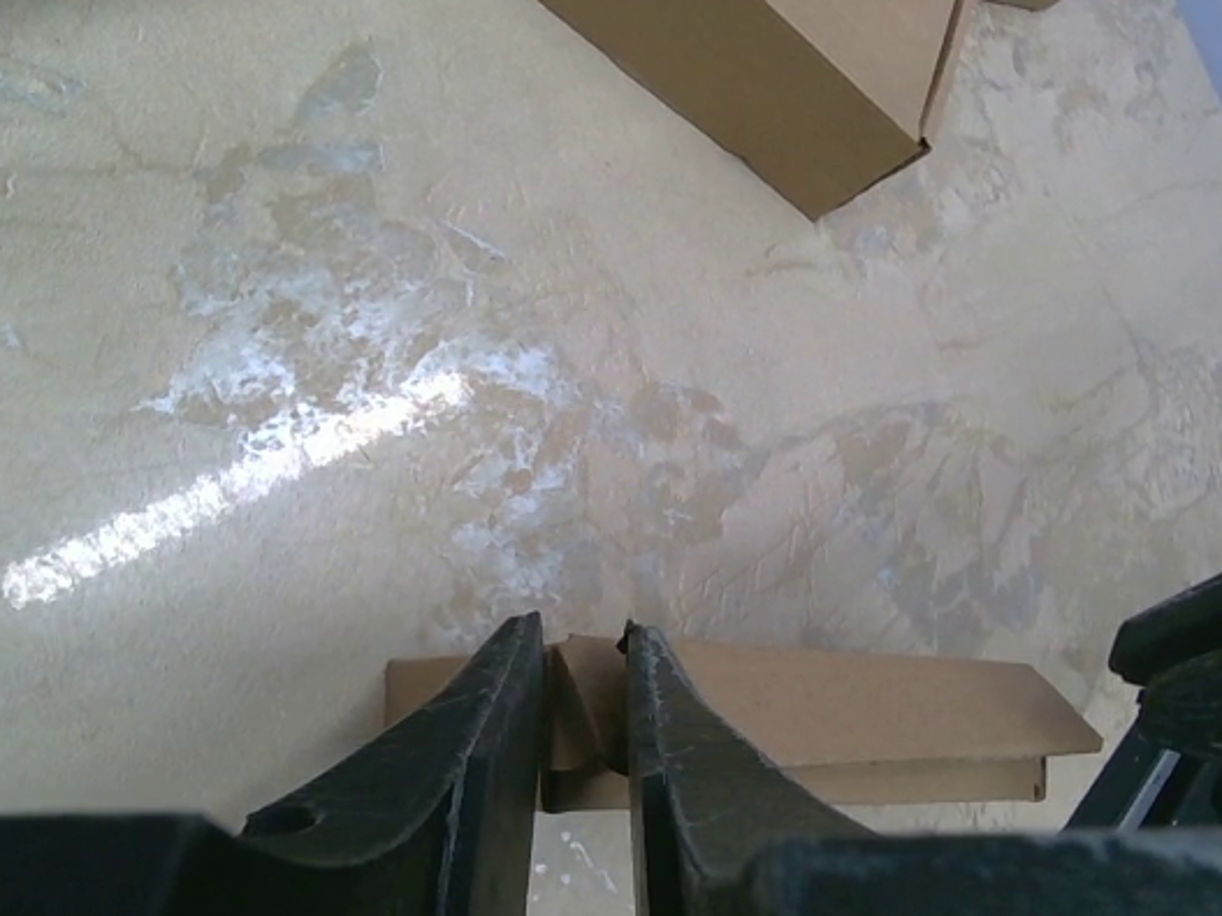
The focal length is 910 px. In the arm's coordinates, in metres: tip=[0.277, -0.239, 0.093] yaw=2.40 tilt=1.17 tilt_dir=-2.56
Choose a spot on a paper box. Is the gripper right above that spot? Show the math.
Paper box: at (863, 729)
Going straight down, the gripper lands at: (583, 643)
Gap right in the image ≈ 0.056 m
Gap up in the image ≈ -0.014 m
Image right, in the arm's axes = (cos(yaw), sin(yaw)) = (cos(2.40), sin(2.40)) = (-0.737, 0.675)
Image up, in the arm's axes = (-sin(yaw), cos(yaw)) = (-0.675, -0.737)
Move = gap right · image right + gap up · image up = 0.056 · (-0.737, 0.675) + (-0.014) · (-0.675, -0.737) = (-0.032, 0.048) m
New position = tip + move = (0.277, -0.239) + (-0.032, 0.048) = (0.245, -0.191) m
Distance to move = √((-0.032)² + 0.048²) = 0.058 m
Lined up (within 0.02 m)? 0.058 ≥ 0.02, so no
